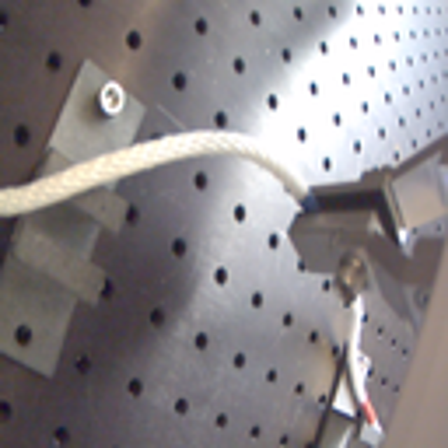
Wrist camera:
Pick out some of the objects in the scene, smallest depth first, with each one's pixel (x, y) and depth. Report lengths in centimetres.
- gray metal bracket: [47, 267], 9.6 cm
- silver bolt: [110, 99], 12.8 cm

